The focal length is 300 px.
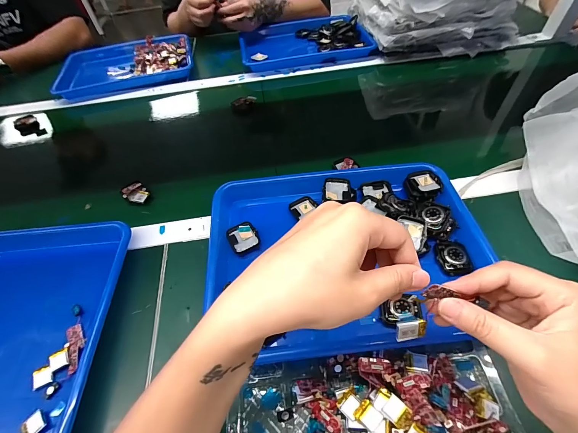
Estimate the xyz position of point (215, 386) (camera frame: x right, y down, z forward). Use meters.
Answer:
(-0.043, 0.099, 0.174)

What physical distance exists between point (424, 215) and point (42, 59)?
1.081m

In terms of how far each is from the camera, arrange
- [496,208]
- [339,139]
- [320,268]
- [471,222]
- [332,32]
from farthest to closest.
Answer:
[339,139], [332,32], [496,208], [471,222], [320,268]

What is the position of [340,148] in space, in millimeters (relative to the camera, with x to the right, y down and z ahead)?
(275, -360, 1590)

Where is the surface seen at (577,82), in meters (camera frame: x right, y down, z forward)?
(0.366, -0.170, 0.378)

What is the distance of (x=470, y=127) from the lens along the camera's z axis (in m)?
1.482

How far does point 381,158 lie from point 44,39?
1.552 metres

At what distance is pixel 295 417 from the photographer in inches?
11.23

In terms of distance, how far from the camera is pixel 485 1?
0.642m

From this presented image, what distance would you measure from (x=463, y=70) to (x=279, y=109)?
0.707 m

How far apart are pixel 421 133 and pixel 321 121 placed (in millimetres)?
858

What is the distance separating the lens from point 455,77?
73.7cm

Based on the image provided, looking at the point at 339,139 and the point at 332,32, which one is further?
the point at 339,139

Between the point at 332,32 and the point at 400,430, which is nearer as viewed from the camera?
the point at 400,430

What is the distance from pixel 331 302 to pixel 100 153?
4.278ft

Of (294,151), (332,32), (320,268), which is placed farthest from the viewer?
(294,151)

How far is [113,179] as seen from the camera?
4.130ft

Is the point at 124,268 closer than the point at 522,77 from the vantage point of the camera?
Yes

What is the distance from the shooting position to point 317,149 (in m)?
1.509

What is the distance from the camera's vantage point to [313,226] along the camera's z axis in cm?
17.3

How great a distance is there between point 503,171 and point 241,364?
18.80 inches

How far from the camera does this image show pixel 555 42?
704mm

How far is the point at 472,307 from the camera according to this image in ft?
0.647
